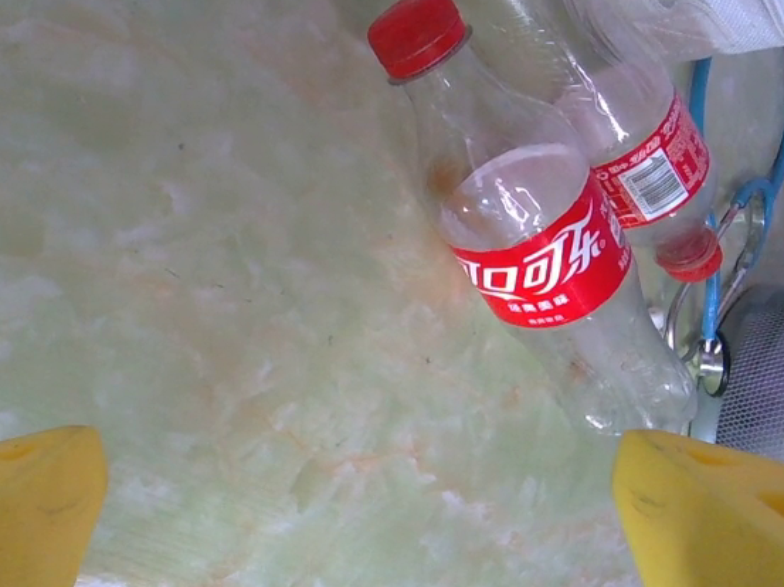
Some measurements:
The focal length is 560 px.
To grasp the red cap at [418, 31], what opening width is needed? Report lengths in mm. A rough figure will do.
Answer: 29 mm.
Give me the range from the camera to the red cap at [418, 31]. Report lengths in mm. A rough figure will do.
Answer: 174 mm.
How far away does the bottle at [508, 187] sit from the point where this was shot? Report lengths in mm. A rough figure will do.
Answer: 193 mm.
